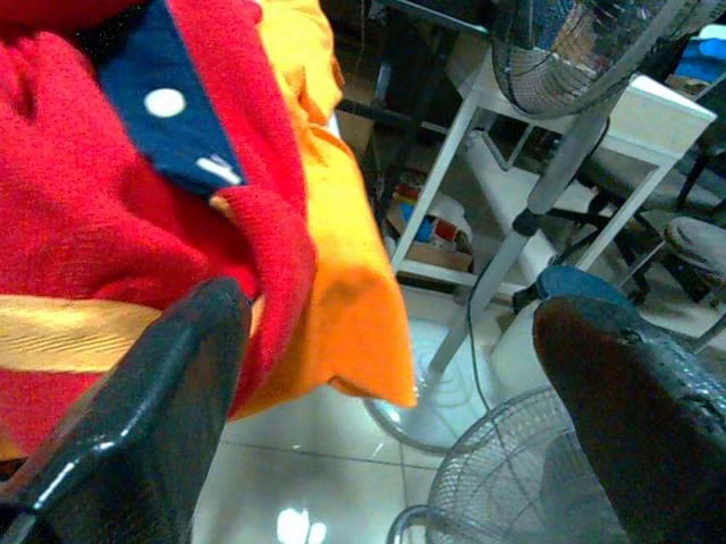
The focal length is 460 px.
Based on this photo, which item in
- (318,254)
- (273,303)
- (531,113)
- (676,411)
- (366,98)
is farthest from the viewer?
(366,98)

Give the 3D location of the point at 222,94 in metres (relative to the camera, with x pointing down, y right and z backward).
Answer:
(-0.070, -0.057, -0.188)

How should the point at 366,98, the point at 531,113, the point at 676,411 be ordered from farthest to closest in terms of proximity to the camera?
the point at 366,98, the point at 531,113, the point at 676,411

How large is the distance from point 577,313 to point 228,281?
0.231 ft

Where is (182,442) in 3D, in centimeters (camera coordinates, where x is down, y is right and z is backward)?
(2.6, -2.6, -6.7)

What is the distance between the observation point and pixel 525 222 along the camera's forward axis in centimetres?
86.8

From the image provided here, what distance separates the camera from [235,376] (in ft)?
0.30

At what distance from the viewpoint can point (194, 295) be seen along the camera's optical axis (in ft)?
0.28

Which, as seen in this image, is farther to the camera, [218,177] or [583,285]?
[583,285]

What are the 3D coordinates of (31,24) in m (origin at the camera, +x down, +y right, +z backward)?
(-0.083, -0.114, -0.159)

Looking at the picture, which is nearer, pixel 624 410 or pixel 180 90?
pixel 624 410

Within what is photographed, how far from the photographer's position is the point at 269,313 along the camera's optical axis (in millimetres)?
130

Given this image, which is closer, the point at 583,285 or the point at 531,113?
the point at 531,113

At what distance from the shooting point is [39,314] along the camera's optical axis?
4.40 inches

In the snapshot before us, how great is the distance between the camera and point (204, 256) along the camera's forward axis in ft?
0.45

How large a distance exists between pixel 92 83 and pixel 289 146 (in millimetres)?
73

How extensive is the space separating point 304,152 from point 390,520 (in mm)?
860

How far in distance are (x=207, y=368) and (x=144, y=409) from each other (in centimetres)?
1.7

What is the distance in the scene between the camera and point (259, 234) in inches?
5.33

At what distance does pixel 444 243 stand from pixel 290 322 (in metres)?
1.28

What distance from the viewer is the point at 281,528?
2.683 ft

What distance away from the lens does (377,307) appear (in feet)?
0.63

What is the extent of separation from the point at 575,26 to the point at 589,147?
18.9cm
